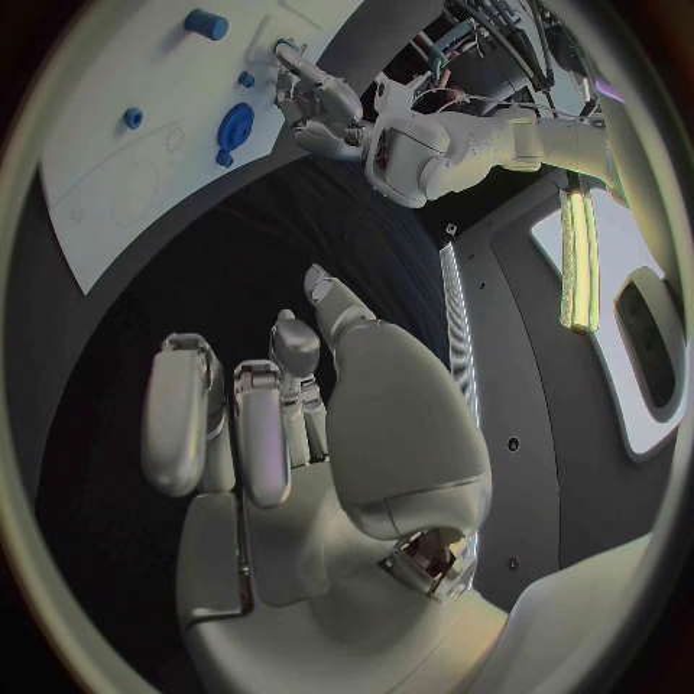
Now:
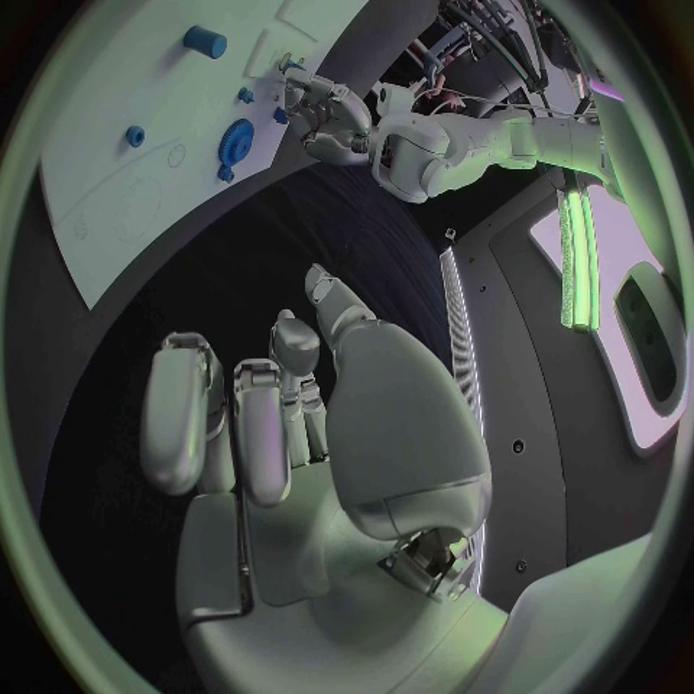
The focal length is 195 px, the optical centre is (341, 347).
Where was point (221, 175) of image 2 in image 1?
[220, 160]
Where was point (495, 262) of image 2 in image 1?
[495, 260]
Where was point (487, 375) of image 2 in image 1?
[485, 374]
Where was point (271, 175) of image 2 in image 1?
[271, 162]
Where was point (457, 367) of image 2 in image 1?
[454, 362]
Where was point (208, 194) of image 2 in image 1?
[207, 178]
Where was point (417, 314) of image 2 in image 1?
[415, 308]
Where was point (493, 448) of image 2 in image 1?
[489, 446]
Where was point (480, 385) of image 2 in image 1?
[477, 384]
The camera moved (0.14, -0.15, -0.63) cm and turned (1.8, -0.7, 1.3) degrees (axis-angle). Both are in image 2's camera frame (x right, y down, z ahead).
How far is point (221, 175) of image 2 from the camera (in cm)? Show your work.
In image 1: (220, 160)
Lens distortion: too large to triangulate
Estimated depth ≈ 21.4 cm
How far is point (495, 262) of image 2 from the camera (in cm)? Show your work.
In image 1: (495, 260)
Lens distortion: too large to triangulate
Estimated depth ≈ 179.0 cm
